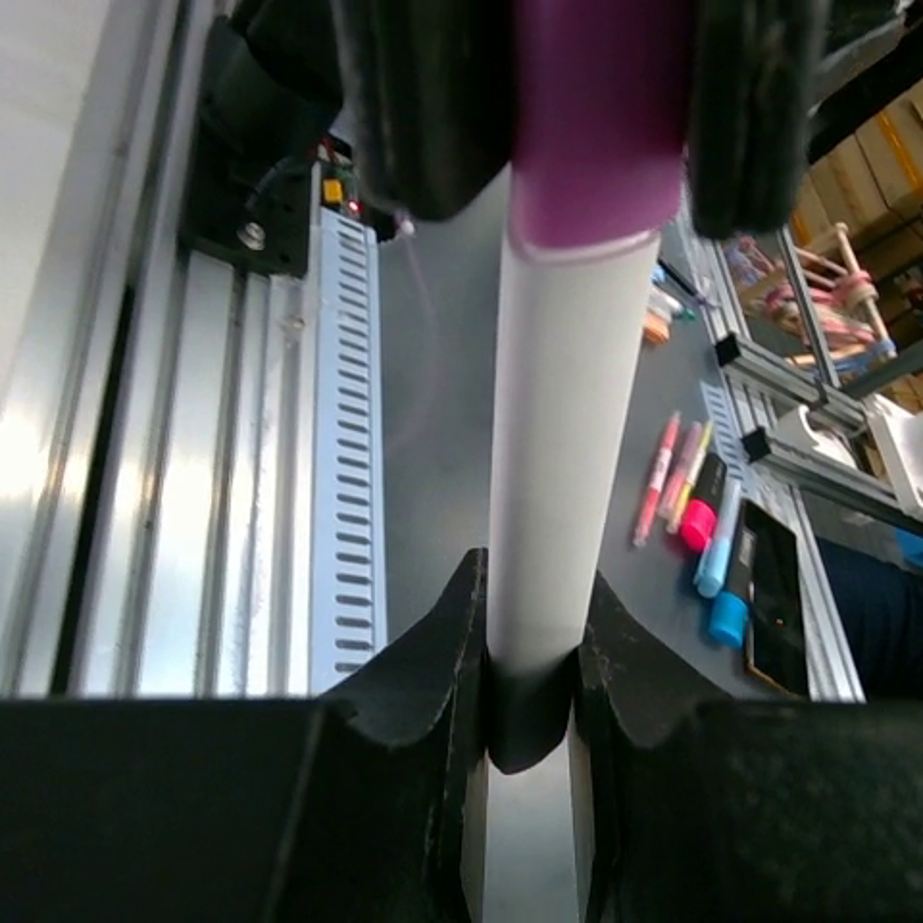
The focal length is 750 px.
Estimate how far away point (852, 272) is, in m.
2.22
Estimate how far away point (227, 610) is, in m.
0.33
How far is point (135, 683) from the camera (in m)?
0.29
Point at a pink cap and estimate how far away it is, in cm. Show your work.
Location: (698, 523)
Endpoints: (691, 549), (704, 504)
Size in pixels = sqrt((704 - 691)**2 + (549 - 504)**2) = 47 px
Physical size ~ 3.7 cm
Distance = focal length * physical size / size in pixels = 750 * 3.7 / 47 = 59.0 cm
